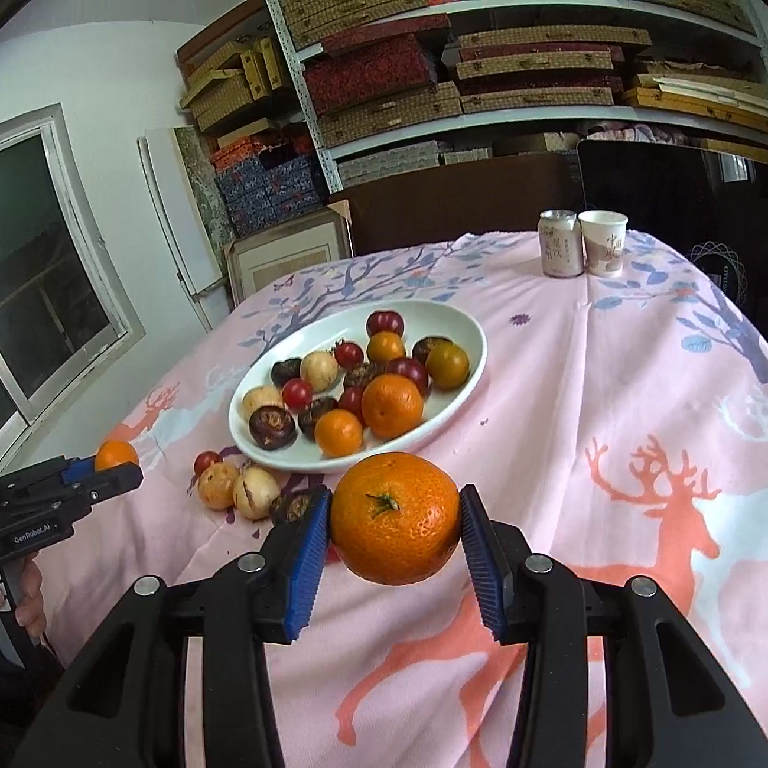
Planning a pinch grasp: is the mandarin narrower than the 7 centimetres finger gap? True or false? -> True
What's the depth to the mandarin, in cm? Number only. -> 10.1
